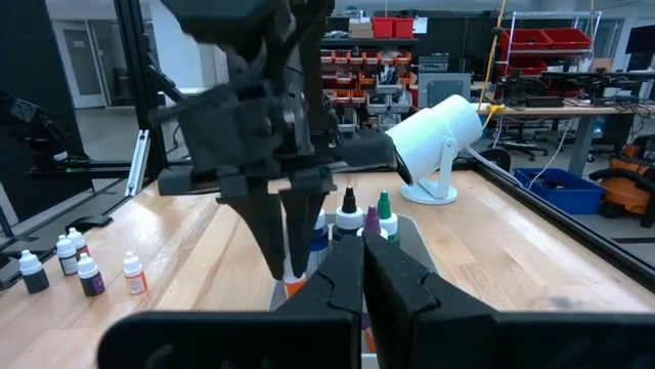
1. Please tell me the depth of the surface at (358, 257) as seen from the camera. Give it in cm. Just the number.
8.4
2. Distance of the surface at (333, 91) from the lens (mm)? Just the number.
2242
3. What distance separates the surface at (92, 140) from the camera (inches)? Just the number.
134.0
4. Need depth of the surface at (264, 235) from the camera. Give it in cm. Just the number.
25.3
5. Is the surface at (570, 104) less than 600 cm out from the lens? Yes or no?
yes
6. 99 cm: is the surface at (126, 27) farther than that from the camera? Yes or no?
no
